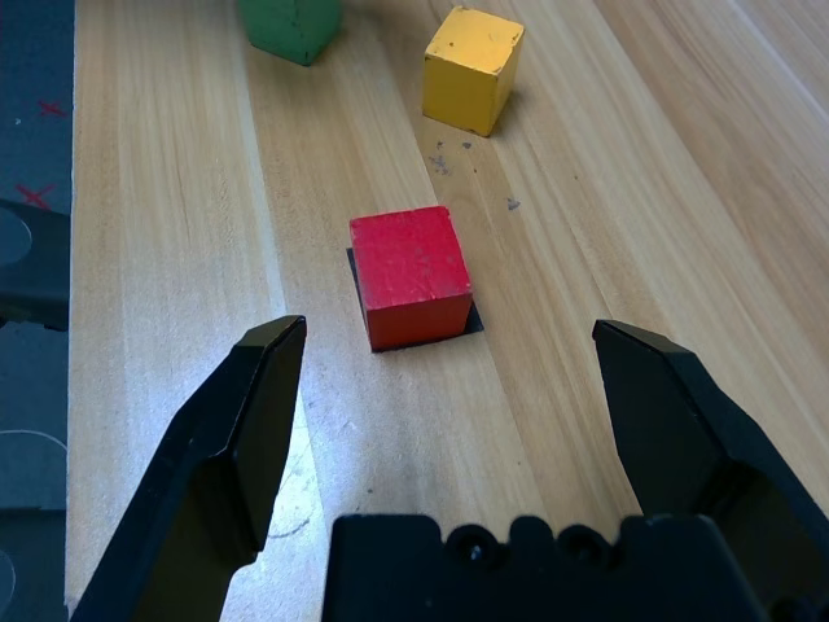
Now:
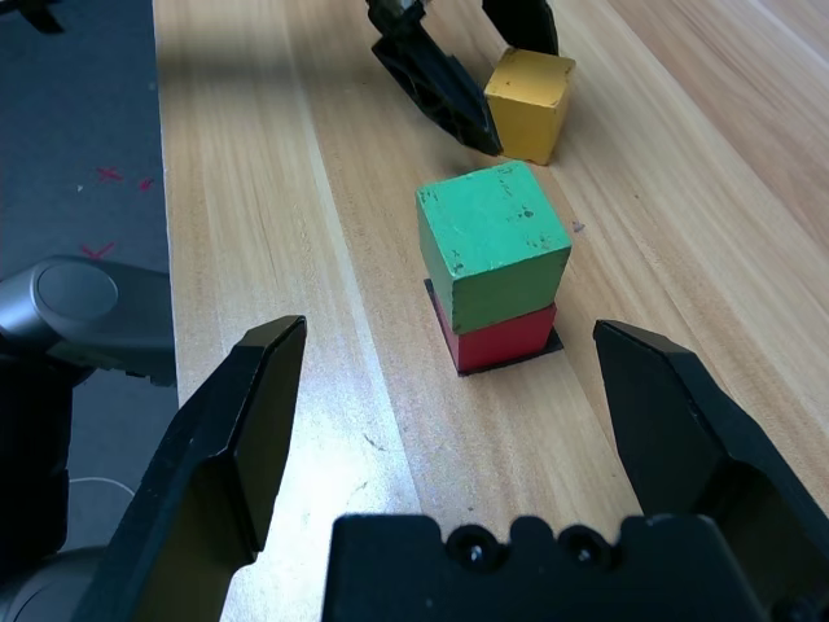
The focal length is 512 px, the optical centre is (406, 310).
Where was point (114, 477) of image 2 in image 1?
[46, 431]
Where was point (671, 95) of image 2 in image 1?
[623, 74]
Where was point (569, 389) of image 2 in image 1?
[484, 372]
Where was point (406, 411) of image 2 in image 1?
[313, 386]
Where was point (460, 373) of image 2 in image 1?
[374, 350]
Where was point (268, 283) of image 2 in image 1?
[179, 240]
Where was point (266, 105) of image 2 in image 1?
[195, 45]
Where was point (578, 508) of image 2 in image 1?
[479, 494]
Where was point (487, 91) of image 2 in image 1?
[429, 50]
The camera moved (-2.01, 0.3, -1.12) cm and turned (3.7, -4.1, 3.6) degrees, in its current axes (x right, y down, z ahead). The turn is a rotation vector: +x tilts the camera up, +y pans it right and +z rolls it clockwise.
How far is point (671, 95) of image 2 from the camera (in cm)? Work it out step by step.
Match in image 1: (623, 74)
Lens distortion: small
With the camera's turn undone = (623, 74) rotated by (-3.7, 4.1, -3.6) degrees = (646, 92)
Shift in x = 646 - 671 = -25 px
Pixels from centre = 646 - 406 = 240 px
Depth = (focal length * move right - pixels from centre * move ahead) / shift = (512 * (-2.01) - 240 * (-1.12)) / (-25) = (-1029.12 - (-268.8)) / (-25) = -760.32 / (-25) = 30.4 cm
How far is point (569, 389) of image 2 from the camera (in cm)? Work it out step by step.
Match in image 1: (484, 372)
Lens distortion: small
With the camera's turn undone = (484, 372) rotated by (-3.7, 4.1, -3.6) degrees = (528, 401)
Shift in x = 528 - 569 = -41 px
Pixels from centre = 528 - 406 = 122 px
Depth = (focal length * move right - pixels from centre * move ahead) / shift = (512 * (-2.01) - 122 * (-1.12)) / (-41) = (-1029.12 - (-136.64)) / (-41) = -892.48 / (-41) = 21.8 cm
